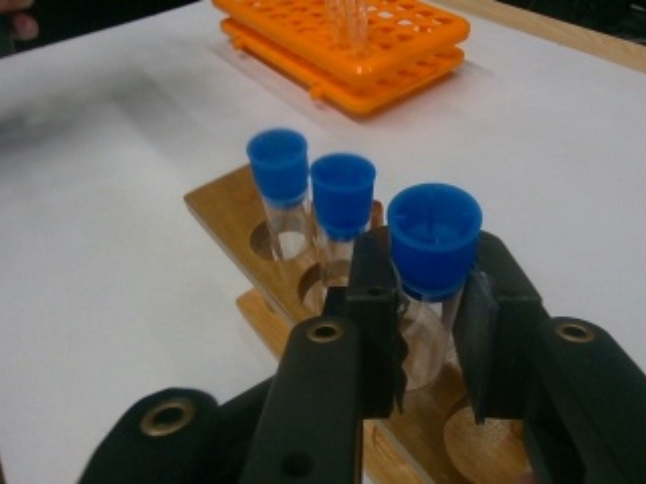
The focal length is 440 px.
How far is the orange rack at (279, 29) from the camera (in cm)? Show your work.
True size ≈ 18.7 cm
Edge pixels: (259, 57), (463, 57)
Size in pixels = 463 - 259 = 204 px
Depth = focal length · true size / size in pixels = 440 · 18.7 / 204 = 40.3 cm
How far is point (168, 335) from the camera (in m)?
0.225
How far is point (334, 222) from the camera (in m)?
0.106
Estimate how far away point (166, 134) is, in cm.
35.2
